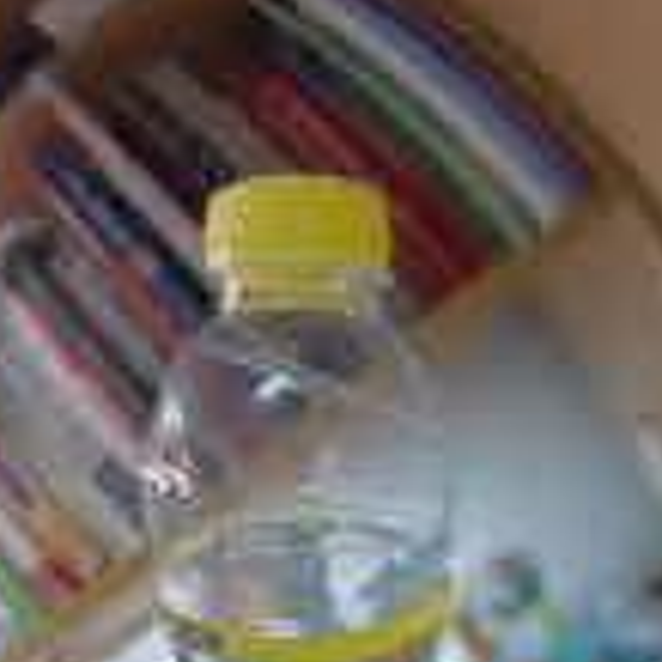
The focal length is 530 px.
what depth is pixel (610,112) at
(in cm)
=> approx. 27.8 cm
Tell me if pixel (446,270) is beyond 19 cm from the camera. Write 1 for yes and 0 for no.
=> 1
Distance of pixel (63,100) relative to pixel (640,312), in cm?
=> approx. 45.9 cm
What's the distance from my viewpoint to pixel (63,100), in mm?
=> approx. 334 mm
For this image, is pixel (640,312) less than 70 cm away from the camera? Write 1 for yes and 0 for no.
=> 1
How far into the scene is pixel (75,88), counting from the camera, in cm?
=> approx. 37.0 cm
